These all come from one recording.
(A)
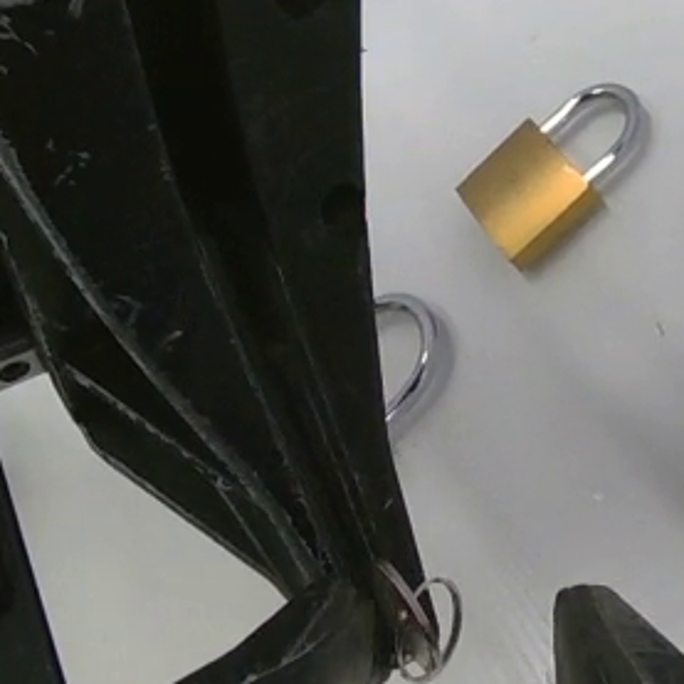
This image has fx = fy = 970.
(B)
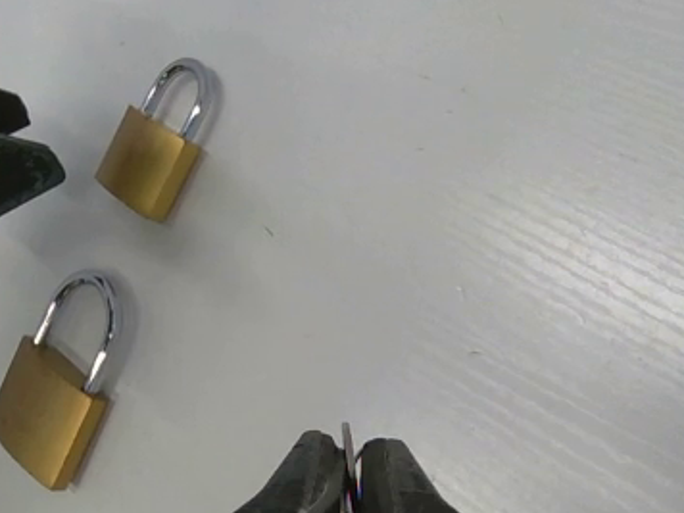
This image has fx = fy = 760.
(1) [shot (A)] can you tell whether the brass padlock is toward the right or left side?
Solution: Right
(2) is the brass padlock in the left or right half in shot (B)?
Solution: Left
